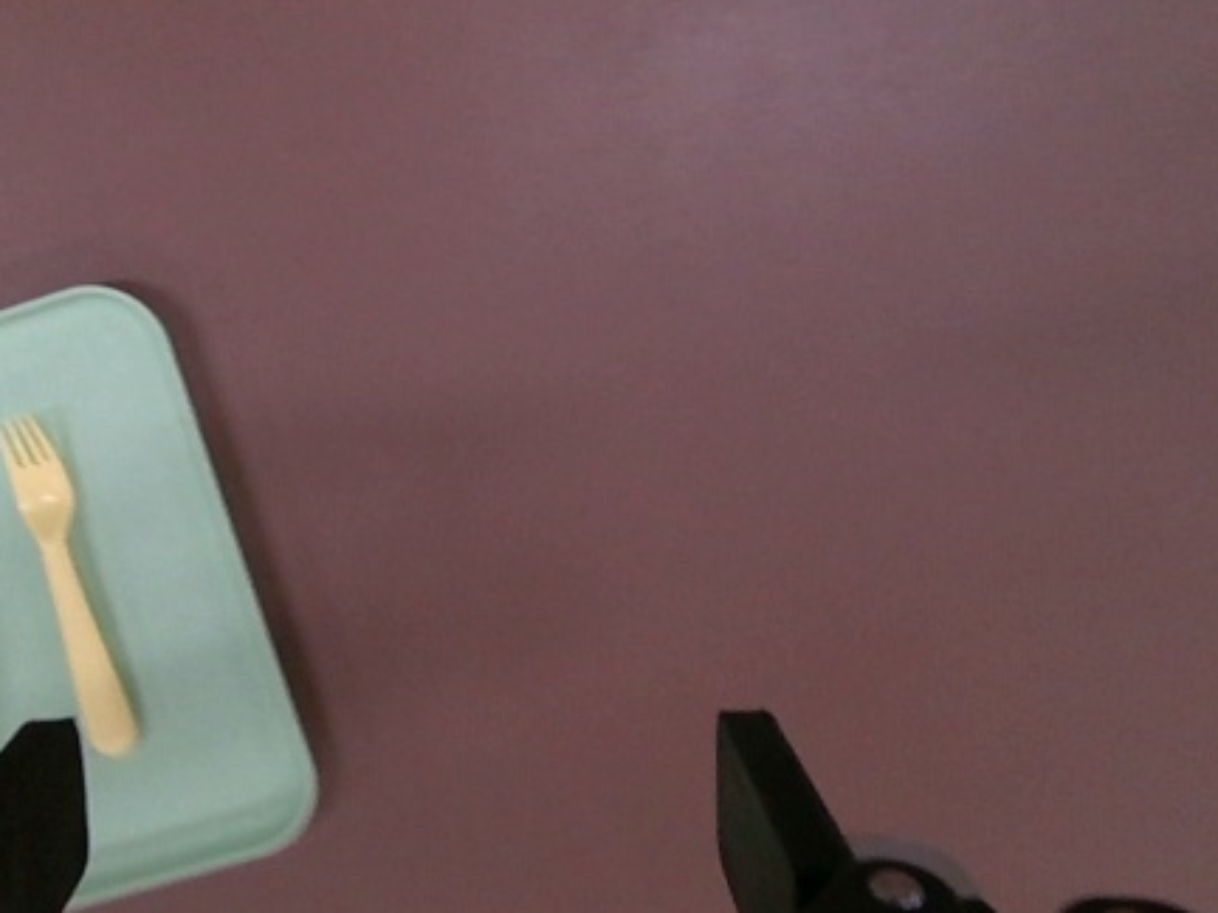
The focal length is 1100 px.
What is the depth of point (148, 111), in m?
0.466
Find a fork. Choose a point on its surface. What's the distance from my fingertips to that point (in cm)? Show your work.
Where the fingertips would meet: pixel (403, 736), depth ≈ 16.4 cm
Fork: pixel (32, 463), depth ≈ 47.9 cm
Ahead = object depth - fingertip depth = 47.9 - 16.4 = 31.5 cm
Right of the fingertips ≈ -18.4 cm
Down from the fingertips ≈ -0.5 cm
Distance = √(ahead² + right² + down²) = √(31.5² + (-18.4)² + (-0.5)²) = 36.5 cm
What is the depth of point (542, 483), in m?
0.477
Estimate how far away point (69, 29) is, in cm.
46.4
